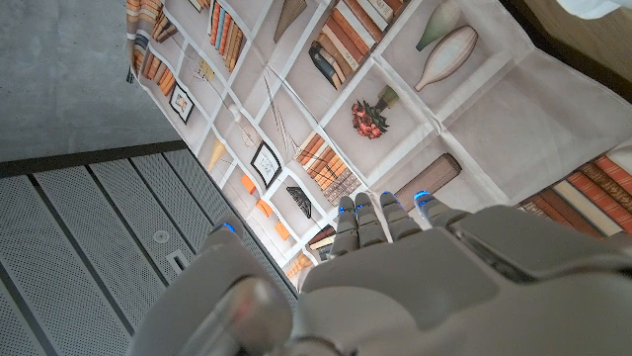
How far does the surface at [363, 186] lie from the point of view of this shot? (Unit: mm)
That's 579 mm.
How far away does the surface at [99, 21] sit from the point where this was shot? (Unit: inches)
Roughly 33.2 in from the viewpoint.
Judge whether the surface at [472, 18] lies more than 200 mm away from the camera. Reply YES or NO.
YES
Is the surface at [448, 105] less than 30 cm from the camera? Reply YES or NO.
NO
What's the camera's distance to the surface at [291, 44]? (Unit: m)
0.563 m.
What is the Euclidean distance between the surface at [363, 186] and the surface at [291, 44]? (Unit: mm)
The distance is about 384 mm.
